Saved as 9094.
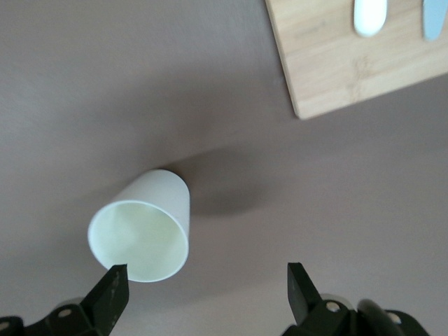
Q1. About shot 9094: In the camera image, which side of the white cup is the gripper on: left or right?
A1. right

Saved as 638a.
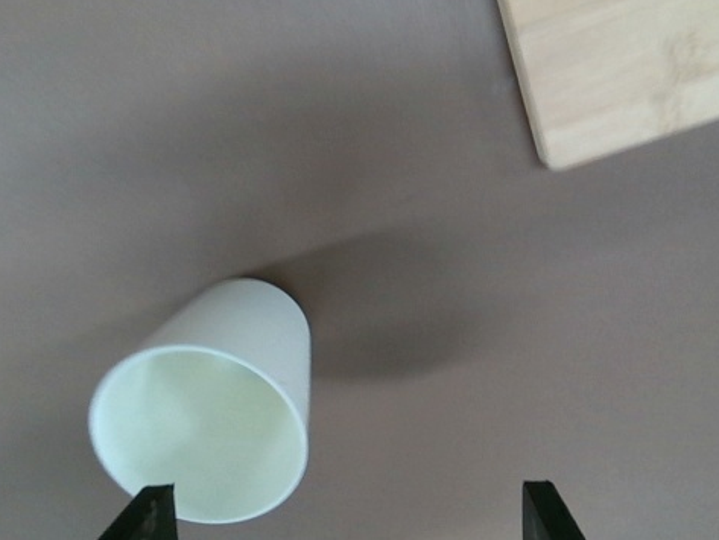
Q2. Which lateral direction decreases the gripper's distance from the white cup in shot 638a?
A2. left

